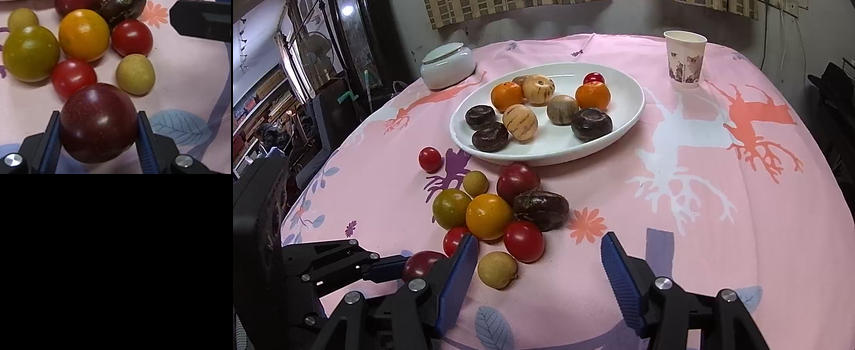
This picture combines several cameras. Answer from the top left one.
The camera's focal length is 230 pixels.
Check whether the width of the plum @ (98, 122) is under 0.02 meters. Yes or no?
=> No
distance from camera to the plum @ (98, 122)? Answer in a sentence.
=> Measured from the camera, the plum @ (98, 122) is 96 millimeters away.
